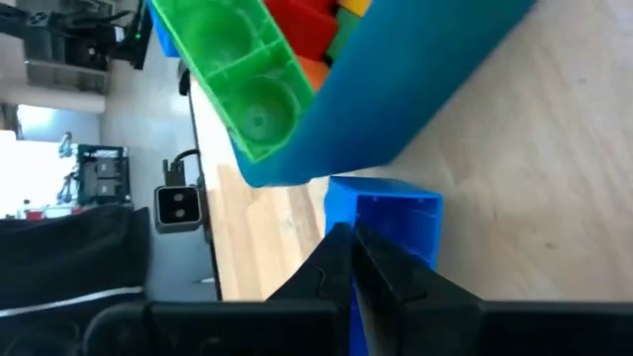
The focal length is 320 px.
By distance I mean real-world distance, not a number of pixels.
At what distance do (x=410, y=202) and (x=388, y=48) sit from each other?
0.172 ft

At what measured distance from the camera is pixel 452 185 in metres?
0.130

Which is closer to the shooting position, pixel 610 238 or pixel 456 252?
pixel 610 238

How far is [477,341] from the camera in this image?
1.38 inches

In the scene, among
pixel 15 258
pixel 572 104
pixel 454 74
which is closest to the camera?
pixel 572 104

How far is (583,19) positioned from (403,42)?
55 mm

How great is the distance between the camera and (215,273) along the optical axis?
34.2 centimetres

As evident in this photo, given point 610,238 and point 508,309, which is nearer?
point 508,309

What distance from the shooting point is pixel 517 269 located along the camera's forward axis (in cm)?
11.0

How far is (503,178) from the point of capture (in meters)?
0.114

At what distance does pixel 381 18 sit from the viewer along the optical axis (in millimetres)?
87

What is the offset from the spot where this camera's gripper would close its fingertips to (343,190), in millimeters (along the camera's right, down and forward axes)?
(-1, -15, 3)

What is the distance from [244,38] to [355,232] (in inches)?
3.34

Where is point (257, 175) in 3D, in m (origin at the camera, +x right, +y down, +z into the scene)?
(-0.025, -0.002, 0.134)

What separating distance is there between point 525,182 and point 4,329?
2.336 ft

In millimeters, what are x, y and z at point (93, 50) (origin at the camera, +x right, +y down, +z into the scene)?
(-439, -253, 618)

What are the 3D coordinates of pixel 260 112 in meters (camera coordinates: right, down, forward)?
(-0.022, -0.026, 0.122)

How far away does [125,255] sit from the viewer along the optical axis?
2.133 feet

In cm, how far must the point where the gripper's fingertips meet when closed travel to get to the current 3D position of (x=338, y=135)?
3.9

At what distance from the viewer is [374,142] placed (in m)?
0.137

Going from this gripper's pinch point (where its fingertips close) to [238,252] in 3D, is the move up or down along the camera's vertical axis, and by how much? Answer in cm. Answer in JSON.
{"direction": "down", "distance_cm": 4.9}

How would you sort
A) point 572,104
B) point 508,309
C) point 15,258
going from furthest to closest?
point 15,258 > point 572,104 > point 508,309

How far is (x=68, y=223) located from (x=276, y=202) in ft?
1.959

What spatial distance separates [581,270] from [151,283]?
73.8 centimetres

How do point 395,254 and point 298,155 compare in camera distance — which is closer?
point 395,254

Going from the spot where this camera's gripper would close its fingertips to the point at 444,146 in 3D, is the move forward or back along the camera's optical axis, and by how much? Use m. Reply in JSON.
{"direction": "forward", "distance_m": 0.024}

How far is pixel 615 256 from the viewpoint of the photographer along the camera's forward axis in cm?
9.0
